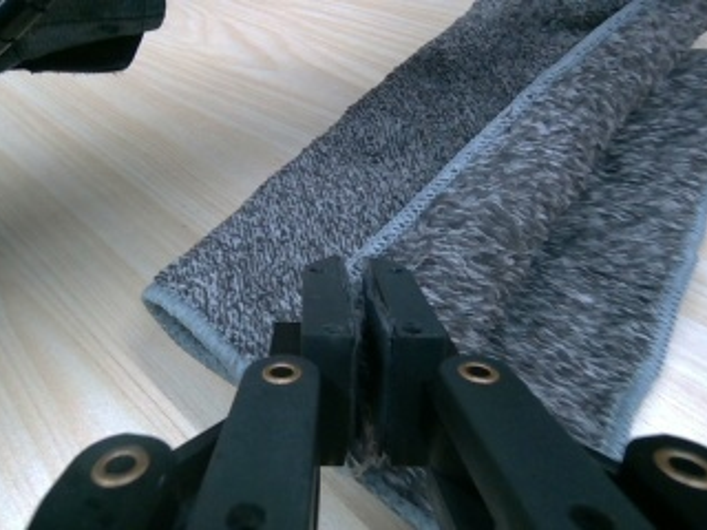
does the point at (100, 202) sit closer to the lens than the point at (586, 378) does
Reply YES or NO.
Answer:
NO
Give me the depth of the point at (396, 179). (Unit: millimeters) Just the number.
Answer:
193
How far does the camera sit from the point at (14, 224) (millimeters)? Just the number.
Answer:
199
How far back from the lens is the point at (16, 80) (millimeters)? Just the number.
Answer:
270
